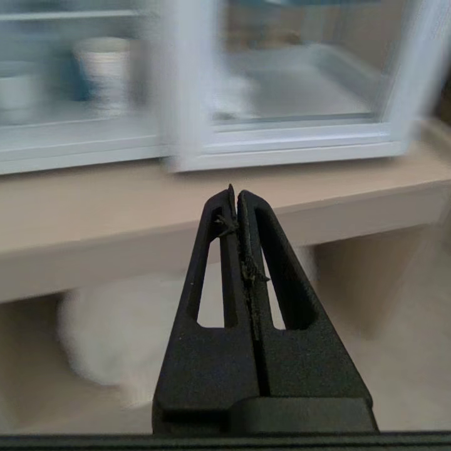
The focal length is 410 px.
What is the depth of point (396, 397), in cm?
125.2
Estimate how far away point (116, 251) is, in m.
0.536
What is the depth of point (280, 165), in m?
0.626
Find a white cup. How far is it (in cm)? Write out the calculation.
Location: (9, 83)
Edge pixels: (11, 61), (11, 123)
Size in the image = 123 - 61 = 62 px
Actual size: about 9.2 cm
Depth = focal length * actual size / size in the image = 410 * 9.2 / 62 = 60.8 cm
